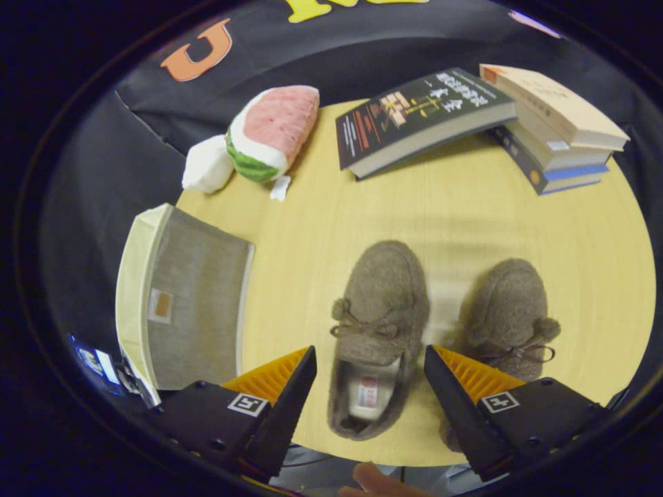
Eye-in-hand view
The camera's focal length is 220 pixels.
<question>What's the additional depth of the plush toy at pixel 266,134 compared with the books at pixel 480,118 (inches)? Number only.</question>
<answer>5.0</answer>
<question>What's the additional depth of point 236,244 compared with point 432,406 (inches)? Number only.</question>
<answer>6.3</answer>
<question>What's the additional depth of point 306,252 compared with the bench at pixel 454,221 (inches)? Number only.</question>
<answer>2.6</answer>
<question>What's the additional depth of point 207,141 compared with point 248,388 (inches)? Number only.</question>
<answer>13.6</answer>
